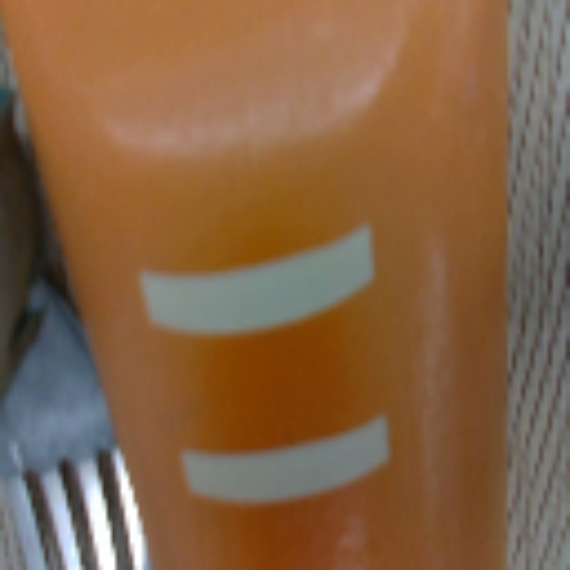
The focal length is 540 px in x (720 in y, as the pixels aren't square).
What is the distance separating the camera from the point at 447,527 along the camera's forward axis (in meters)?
0.059

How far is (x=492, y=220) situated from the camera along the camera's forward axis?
5.2 centimetres

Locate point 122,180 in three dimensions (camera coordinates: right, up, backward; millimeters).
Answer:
(-13, 7, -43)

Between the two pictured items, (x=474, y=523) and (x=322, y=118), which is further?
(x=474, y=523)

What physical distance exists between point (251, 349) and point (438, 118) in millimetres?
21

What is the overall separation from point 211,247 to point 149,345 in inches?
0.40

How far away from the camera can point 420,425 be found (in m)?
0.053

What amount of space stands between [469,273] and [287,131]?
0.070 feet

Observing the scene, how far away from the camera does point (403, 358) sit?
50 mm

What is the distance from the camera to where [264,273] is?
4.5 cm

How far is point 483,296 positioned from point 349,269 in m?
0.016

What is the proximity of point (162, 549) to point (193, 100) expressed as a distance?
0.128 ft

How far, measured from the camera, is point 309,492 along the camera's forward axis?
0.173 ft

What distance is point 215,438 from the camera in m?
0.051

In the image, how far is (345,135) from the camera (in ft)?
0.138

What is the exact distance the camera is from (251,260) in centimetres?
4.4

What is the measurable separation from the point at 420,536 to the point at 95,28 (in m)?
0.047

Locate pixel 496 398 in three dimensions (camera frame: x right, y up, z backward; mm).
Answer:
(23, -9, -61)

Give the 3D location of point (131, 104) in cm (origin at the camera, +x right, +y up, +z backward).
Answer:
(-1.2, 1.1, -4.2)

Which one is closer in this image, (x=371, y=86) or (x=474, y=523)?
(x=371, y=86)
